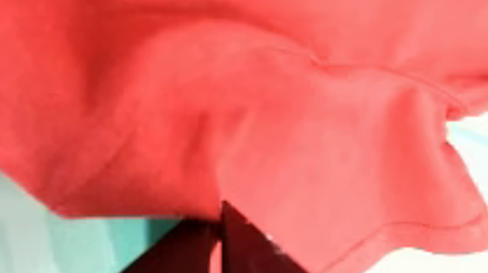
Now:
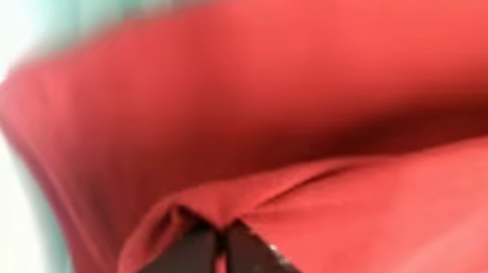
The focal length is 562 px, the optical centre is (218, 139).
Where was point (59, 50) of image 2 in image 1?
out of view
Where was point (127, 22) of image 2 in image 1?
out of view
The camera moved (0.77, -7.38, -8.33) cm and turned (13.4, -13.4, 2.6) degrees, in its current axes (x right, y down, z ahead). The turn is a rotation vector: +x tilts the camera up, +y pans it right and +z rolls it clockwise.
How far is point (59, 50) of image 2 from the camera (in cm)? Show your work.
Match in image 1: out of view, so can't triangulate
Depth ~ 26.0 cm
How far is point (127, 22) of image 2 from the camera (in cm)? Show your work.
Match in image 1: out of view, so can't triangulate
Depth ~ 26.5 cm
